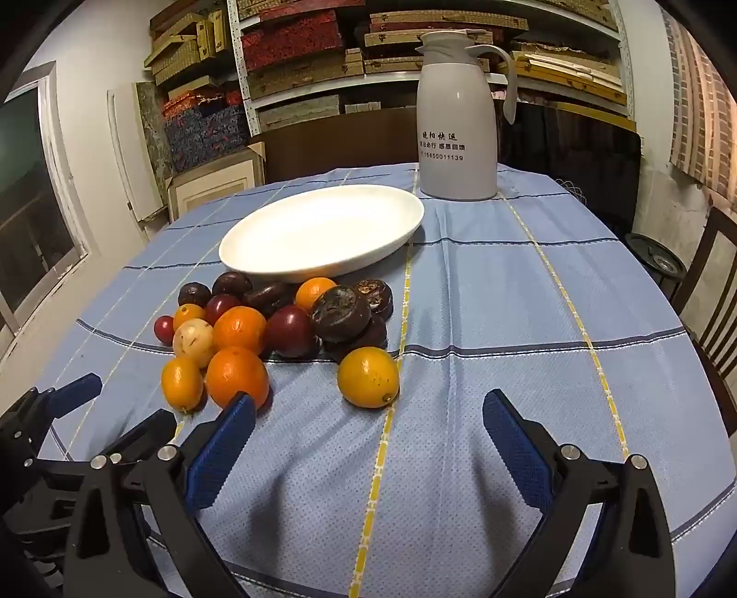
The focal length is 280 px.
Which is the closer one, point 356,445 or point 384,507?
point 384,507

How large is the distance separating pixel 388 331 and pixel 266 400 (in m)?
0.106

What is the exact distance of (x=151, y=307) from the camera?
305mm

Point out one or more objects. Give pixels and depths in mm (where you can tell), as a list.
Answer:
- window (32,193)
- white thermos jug (458,123): 341 mm
- empty white plate (322,229): 376 mm

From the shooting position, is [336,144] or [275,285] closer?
[275,285]

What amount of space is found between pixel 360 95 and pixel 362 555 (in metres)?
1.420

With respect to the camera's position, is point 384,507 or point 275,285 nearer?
point 384,507

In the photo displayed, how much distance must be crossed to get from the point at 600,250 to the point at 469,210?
20.1cm

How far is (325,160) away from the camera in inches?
43.95

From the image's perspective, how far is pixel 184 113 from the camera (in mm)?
1020

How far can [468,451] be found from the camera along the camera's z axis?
14.0 cm

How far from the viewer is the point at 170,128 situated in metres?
1.058

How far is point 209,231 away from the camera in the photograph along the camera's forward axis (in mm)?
483

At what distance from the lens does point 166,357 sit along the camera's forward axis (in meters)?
0.229

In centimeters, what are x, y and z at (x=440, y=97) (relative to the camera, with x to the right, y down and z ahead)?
(10.6, -32.9, 32.8)

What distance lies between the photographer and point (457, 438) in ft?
0.484

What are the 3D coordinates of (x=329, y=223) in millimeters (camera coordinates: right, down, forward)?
(-59, -130, 390)

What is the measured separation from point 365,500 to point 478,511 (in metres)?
0.060
